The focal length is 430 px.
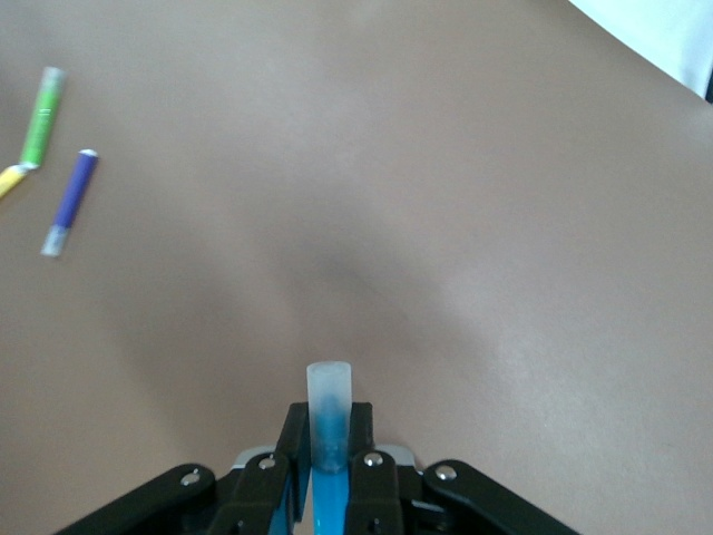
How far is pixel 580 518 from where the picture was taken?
34.2cm

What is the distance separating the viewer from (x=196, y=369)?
0.44 metres

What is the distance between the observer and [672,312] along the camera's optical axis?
13.81 inches

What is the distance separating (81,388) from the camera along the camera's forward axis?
0.47 metres

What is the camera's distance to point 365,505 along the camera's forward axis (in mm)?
92

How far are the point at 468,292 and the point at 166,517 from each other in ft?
1.08

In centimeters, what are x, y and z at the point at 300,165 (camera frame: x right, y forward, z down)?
(-6.2, 45.1, -10.8)

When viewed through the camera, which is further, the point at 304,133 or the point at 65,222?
the point at 65,222

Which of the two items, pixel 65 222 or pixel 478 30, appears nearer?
pixel 478 30

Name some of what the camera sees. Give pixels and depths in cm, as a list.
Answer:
- blue marker [329, 404]: 14.9 cm

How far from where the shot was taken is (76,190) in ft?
1.65

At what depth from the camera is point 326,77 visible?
1.511ft

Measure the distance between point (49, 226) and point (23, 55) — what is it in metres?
0.25

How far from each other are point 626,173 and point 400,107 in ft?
0.71

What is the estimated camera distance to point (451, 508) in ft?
0.33

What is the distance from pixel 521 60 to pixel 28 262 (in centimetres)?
59.8

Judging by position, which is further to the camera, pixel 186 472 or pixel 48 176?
pixel 48 176

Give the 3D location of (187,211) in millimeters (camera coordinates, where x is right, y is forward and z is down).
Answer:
(-189, 473, -64)
